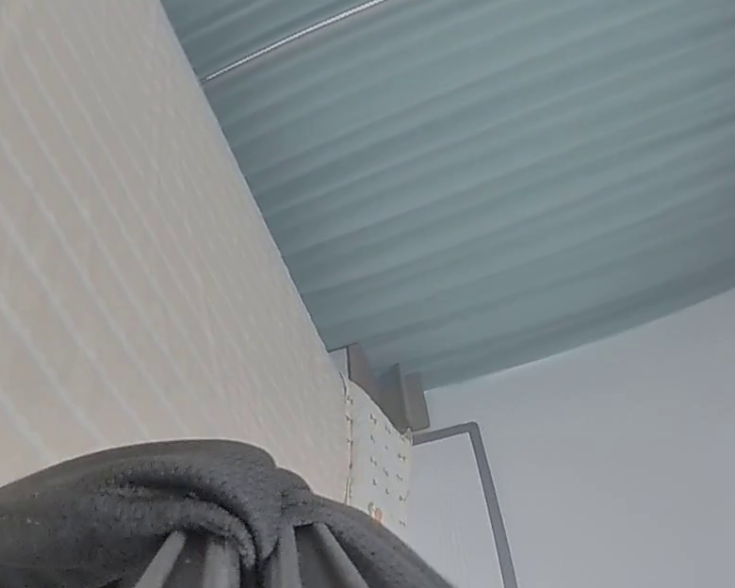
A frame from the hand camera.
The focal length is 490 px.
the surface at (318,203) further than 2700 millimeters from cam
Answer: No
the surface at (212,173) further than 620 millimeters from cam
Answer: Yes
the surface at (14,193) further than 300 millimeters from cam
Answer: Yes
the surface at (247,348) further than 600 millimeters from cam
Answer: Yes
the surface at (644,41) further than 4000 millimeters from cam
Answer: No
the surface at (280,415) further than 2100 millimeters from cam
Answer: No
